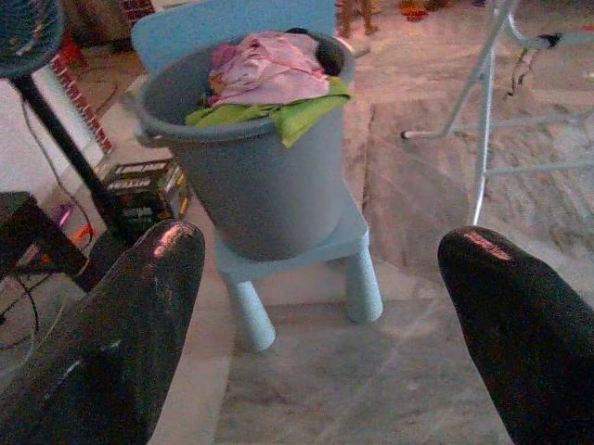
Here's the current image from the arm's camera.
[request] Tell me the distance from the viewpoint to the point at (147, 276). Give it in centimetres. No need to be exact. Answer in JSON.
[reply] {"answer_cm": 7}
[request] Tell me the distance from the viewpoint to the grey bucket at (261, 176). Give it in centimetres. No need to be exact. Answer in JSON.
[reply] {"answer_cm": 50}
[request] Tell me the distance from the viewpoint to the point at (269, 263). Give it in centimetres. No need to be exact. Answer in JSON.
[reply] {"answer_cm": 68}
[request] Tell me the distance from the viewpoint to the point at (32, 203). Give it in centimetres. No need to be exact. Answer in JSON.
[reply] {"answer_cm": 70}
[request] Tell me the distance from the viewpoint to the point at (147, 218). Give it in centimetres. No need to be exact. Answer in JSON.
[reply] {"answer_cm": 114}
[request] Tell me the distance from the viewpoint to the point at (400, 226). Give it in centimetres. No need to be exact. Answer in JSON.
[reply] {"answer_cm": 106}
